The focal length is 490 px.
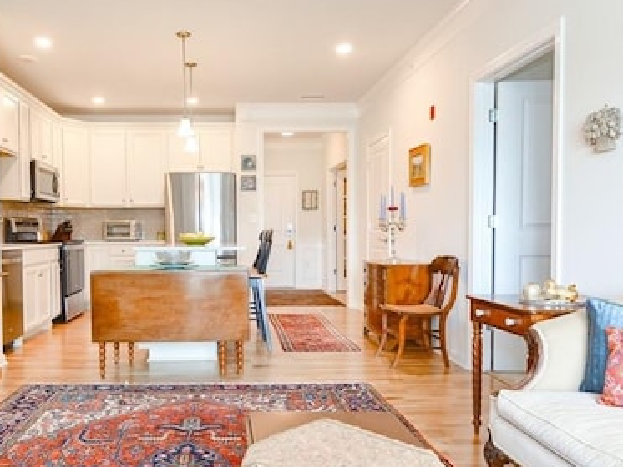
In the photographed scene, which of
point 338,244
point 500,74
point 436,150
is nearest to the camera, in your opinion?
point 500,74

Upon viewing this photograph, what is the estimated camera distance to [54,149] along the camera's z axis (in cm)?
543

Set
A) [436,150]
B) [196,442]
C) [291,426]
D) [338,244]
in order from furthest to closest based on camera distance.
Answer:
[338,244]
[436,150]
[196,442]
[291,426]

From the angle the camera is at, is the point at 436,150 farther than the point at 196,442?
Yes

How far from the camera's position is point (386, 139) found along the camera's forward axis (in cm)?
533

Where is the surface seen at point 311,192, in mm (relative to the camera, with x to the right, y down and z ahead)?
(-48, -705, 8657)

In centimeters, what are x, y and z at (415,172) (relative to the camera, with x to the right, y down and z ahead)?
(88, -54, 459)

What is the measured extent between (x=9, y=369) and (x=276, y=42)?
333cm

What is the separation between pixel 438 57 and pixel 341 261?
4581 mm

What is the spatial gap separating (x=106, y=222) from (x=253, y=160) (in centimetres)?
213

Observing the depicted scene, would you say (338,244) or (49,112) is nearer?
(49,112)

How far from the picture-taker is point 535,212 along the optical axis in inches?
143

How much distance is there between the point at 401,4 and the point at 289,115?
282 cm

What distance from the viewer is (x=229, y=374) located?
11.0ft

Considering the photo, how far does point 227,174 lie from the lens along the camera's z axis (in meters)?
5.97

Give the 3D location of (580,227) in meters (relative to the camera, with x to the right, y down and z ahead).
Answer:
(1.26, -0.03, 2.62)

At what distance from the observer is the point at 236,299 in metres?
3.26

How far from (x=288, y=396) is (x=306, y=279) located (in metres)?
5.63

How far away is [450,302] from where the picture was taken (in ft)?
12.6

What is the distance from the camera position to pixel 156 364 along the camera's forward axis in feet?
11.6

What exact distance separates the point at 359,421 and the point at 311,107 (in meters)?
5.15

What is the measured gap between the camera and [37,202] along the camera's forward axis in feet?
16.7

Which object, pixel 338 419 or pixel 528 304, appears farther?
pixel 528 304
